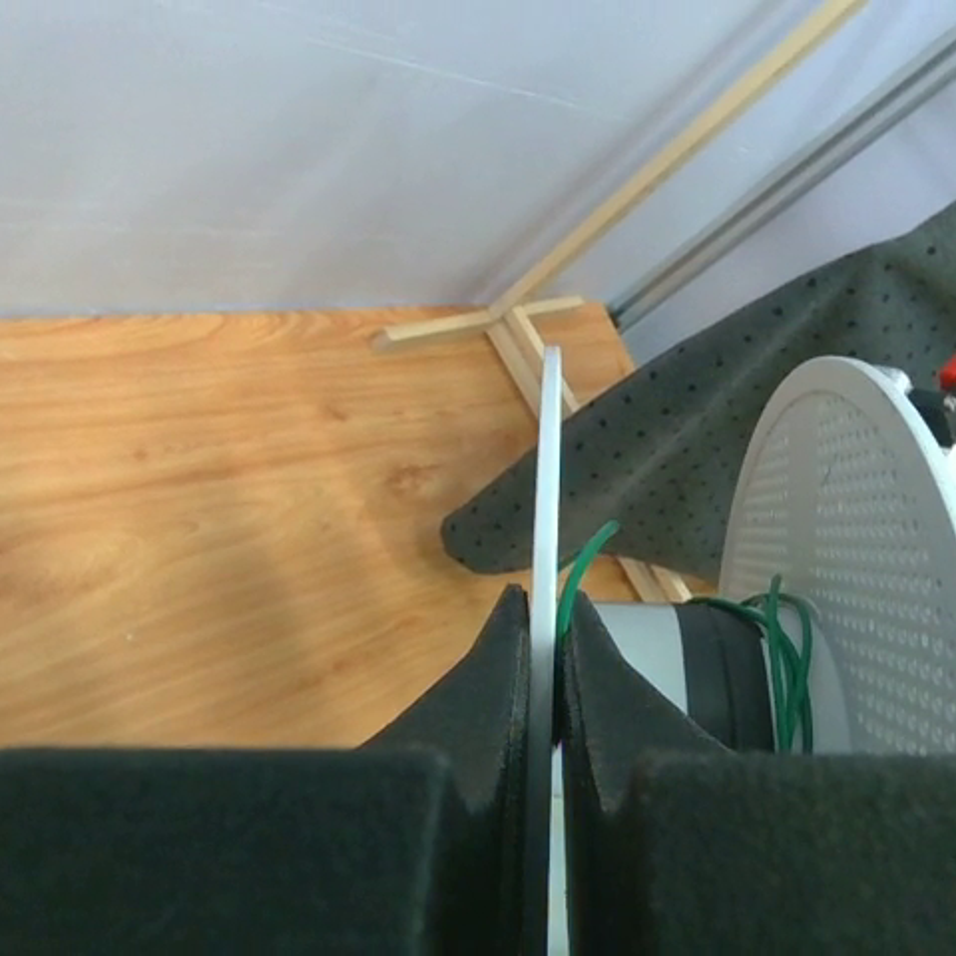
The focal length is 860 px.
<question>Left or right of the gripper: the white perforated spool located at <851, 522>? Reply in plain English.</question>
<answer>The side of the gripper that the white perforated spool located at <851, 522> is on is the right.</answer>
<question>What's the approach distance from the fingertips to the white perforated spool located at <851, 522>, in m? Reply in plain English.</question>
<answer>To be level with the white perforated spool located at <851, 522>, the gripper must still advance 0.022 m.</answer>
